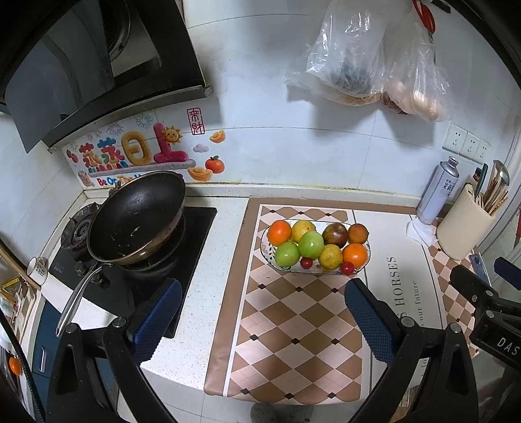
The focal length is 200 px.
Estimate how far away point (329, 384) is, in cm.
27.2
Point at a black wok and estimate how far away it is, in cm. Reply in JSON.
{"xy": [137, 218], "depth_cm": 51.6}
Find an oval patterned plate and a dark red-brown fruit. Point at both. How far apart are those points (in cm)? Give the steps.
Oval patterned plate: at (268, 248), depth ≈ 48.7 cm
Dark red-brown fruit: at (335, 234), depth ≈ 44.6 cm
Offset in the image plane ≈ 16.2 cm
Depth offset = 48.7 - 44.6 = 4.1 cm
Straight-line distance = √(offset in the image plane² + depth offset²) = √(16.2² + 4.1²) = 16.7 cm
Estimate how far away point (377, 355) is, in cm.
6.3
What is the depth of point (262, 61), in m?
0.344
